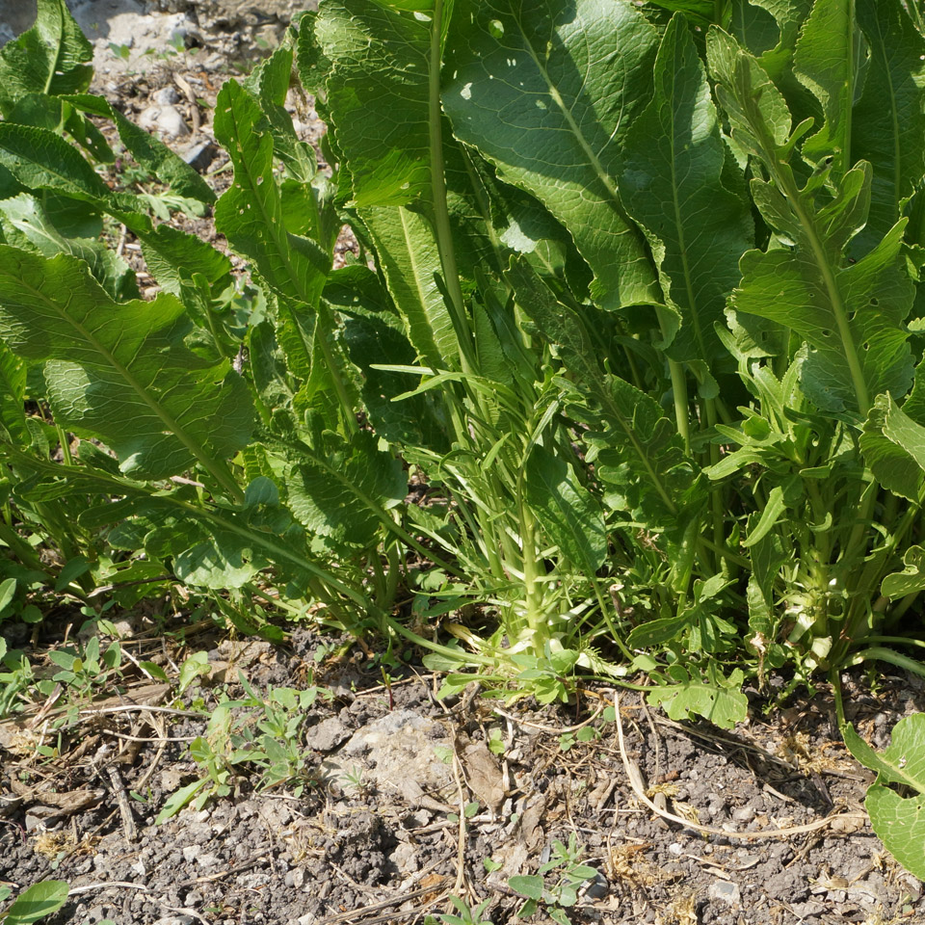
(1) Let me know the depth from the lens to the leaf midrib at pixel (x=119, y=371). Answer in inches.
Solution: Approximately 36.9 inches.
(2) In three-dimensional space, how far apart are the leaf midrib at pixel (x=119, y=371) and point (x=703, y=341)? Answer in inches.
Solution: My estimate is 15.3 inches.
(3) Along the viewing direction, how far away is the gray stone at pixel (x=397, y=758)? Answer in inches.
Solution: That's 40.1 inches.
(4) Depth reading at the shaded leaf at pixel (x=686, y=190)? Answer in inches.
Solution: Approximately 35.5 inches.
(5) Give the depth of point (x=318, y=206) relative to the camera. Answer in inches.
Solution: Somewhere near 41.9 inches.
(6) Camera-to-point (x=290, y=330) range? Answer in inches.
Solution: It's roughly 40.1 inches from the lens.
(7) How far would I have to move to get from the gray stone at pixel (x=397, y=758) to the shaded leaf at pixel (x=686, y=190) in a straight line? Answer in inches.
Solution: It's about 17.6 inches.
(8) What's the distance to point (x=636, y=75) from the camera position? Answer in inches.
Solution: About 36.0 inches from the camera.
